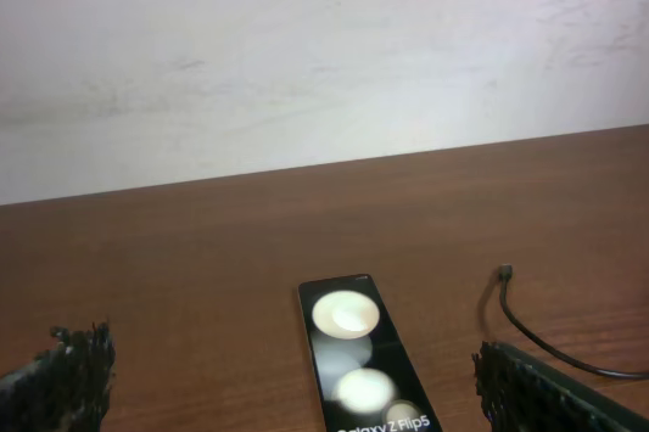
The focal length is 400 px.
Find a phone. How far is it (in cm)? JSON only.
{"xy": [376, 405], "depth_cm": 26.5}
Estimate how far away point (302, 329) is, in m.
0.333
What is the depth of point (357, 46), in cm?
55.7
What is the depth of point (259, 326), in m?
0.340
